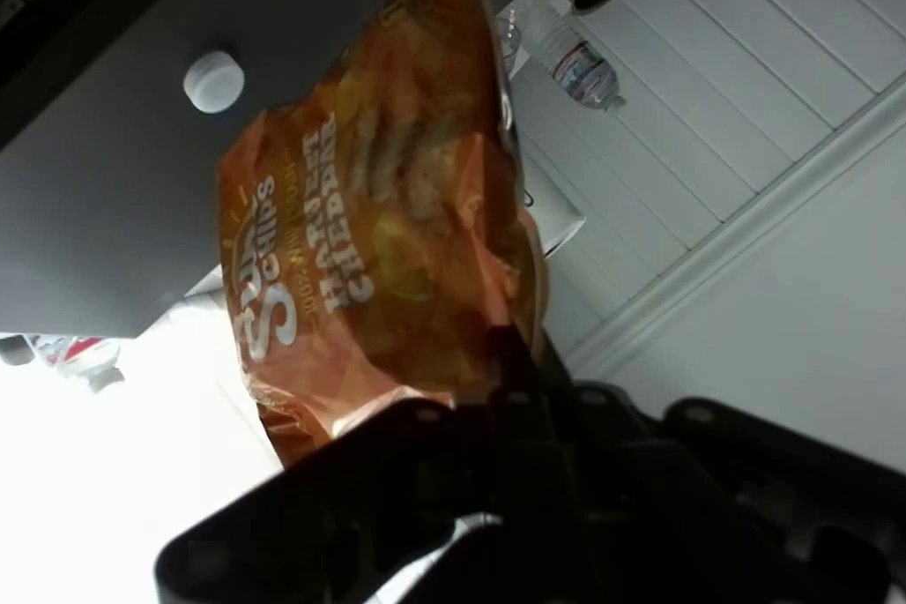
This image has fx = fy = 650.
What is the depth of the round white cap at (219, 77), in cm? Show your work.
Real size ≈ 2.6 cm
Edges: (193, 104), (234, 62)
Apparent size = √((234 - 193)² + (104 - 62)²) = 59 px
Depth = focal length × real size / apparent size = 650 × 2.6 / 59 = 28.6 cm
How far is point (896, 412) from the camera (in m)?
1.154
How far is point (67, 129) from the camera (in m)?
0.261
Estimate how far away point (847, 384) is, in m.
1.191
